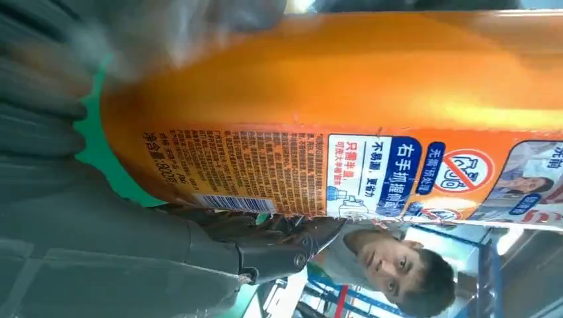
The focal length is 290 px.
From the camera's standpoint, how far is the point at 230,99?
82 millimetres

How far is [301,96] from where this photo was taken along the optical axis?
0.078 metres
